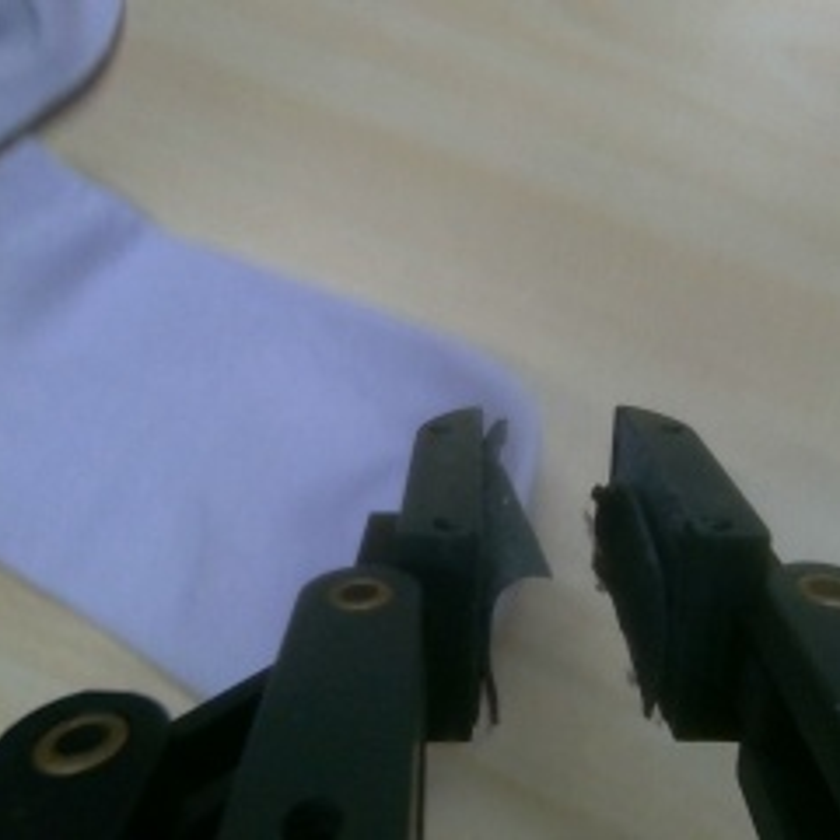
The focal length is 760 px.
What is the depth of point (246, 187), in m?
0.180
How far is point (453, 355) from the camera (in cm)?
16.0
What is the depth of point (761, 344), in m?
0.155
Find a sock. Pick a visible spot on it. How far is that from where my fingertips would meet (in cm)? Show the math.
Where the fingertips would meet: pixel (538, 464), depth ≈ 11.2 cm
Sock: pixel (61, 390), depth ≈ 16.7 cm
Ahead = object depth - fingertip depth = 16.7 - 11.2 = 5.5 cm
Right of the fingertips ≈ -10.1 cm
Down from the fingertips ≈ -1.3 cm
Total distance = √(ahead² + right² + down²) = √(5.5² + (-10.1)² + (-1.3)²) = 11.6 cm
